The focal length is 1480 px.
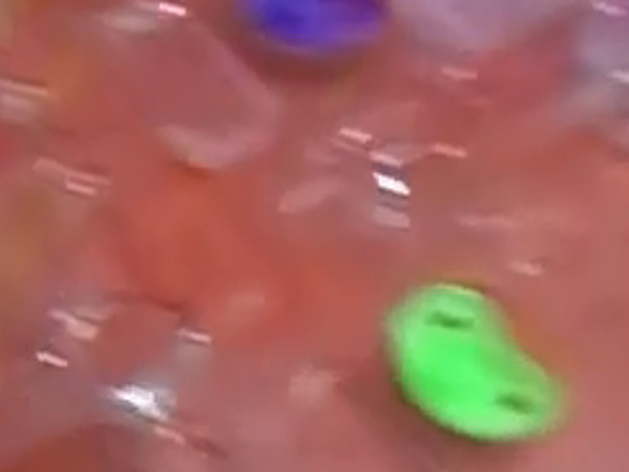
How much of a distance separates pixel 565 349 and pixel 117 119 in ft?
0.474

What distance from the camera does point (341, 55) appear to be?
1.498ft

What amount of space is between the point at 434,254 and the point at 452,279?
10 millimetres

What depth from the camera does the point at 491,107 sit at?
1.433ft

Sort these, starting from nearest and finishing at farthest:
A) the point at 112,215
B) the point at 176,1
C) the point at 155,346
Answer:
the point at 155,346
the point at 112,215
the point at 176,1

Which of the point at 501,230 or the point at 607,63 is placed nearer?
the point at 501,230

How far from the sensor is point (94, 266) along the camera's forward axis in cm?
41.0

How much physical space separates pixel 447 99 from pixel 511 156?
0.086ft

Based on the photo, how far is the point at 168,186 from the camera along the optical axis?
16.58 inches

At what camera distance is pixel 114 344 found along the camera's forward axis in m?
0.385

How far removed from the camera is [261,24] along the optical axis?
45.9cm

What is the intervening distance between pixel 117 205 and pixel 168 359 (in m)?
0.065

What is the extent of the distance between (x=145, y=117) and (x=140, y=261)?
0.153 ft

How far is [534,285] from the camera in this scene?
40.2cm

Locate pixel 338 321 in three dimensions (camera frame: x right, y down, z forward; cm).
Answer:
(0.7, 2.3, 40.2)

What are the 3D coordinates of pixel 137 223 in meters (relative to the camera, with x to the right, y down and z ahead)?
(-0.050, -0.004, 0.417)

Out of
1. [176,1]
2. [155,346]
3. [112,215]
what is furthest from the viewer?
[176,1]

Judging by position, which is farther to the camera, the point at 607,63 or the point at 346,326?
the point at 607,63

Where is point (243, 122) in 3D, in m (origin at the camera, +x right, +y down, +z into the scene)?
(-0.021, -0.033, 0.433)

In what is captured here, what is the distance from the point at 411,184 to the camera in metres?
0.426

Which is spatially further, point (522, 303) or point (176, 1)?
point (176, 1)

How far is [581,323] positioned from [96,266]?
133 millimetres

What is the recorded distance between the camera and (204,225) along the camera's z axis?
1.366 ft
